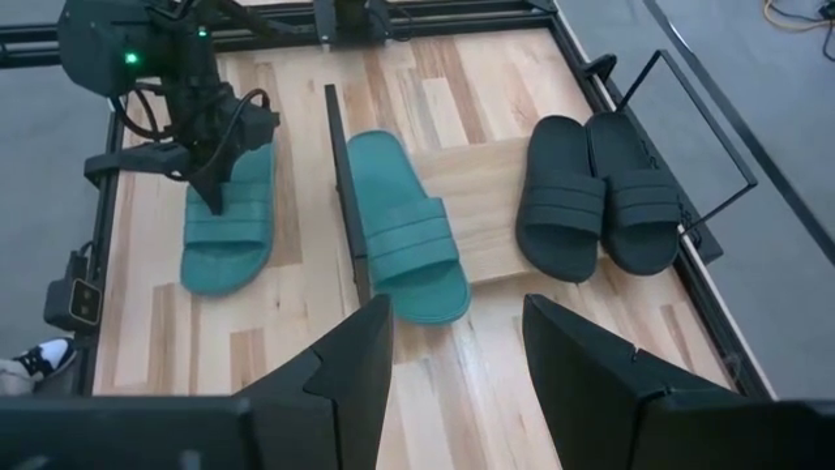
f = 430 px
the black slide at (564, 195) forward distance from tips along the tool axis: 0.388 m
the black slide at (564, 195) lateral side vs the fingertips: right
